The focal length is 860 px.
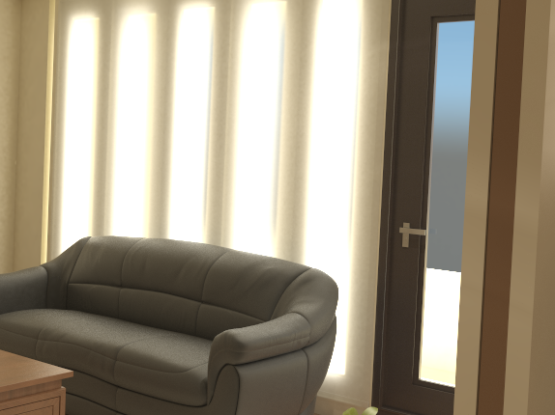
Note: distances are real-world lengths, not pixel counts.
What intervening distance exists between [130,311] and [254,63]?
1680 millimetres

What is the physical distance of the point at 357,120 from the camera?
15.5 ft

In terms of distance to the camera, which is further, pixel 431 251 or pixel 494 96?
pixel 431 251

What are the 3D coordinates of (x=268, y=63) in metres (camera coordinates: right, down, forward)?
(-0.05, -0.86, 5.10)

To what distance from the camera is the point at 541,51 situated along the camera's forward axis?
3.78 feet

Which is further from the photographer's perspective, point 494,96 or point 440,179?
point 440,179

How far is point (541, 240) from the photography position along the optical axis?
3.86 feet

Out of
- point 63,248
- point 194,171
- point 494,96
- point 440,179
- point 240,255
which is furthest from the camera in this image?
point 63,248

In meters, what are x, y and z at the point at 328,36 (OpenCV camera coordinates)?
(0.29, -0.97, 4.83)

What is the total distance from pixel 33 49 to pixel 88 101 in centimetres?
80

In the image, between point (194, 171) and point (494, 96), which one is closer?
point (494, 96)

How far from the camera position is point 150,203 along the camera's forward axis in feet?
18.8

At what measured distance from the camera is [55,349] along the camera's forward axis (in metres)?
4.71

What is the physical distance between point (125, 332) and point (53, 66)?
2551 millimetres

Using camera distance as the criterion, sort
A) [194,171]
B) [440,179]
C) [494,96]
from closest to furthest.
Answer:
[494,96] < [440,179] < [194,171]

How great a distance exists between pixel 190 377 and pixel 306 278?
87cm

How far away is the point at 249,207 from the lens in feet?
17.1

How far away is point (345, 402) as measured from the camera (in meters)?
4.80

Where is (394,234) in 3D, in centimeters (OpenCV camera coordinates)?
(63, 14, 464)

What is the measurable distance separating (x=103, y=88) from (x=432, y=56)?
2.54m

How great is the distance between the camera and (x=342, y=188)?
4.79 metres

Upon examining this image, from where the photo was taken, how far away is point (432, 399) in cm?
451

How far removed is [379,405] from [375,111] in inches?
63.2
